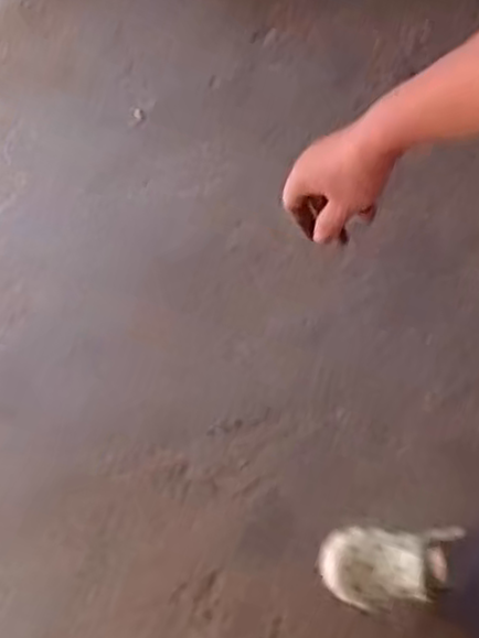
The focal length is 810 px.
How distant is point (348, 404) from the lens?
143.4 cm

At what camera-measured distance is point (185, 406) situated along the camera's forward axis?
1463 millimetres

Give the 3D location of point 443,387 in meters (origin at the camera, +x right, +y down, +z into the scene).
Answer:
(0.357, 0.117, 1.408)

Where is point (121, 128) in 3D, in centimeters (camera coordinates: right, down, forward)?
(-21.8, -36.1, 153.2)

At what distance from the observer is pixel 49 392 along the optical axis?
1.50m

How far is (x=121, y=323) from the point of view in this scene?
58.48 inches

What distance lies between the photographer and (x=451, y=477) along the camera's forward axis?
137.1 cm

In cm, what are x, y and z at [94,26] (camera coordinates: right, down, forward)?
(-27.6, -56.2, 154.3)

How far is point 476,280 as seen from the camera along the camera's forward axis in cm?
142.8

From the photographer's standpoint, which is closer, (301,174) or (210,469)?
(301,174)

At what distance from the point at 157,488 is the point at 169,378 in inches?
7.32

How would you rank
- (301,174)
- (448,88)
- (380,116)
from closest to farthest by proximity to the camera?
(448,88) < (380,116) < (301,174)

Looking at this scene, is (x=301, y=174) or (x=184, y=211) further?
(x=184, y=211)

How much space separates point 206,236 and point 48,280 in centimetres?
28.7

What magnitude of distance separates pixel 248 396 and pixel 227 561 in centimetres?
27.6

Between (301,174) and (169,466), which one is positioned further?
(169,466)

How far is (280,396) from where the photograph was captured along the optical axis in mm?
1454

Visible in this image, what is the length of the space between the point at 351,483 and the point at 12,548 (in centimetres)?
59.4

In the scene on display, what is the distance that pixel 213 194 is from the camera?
4.994 feet

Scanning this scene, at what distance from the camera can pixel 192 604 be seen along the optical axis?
1459mm

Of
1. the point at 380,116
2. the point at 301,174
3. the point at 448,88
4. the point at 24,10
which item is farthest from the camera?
the point at 24,10

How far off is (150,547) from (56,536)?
0.541ft

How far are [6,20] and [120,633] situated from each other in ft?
3.80
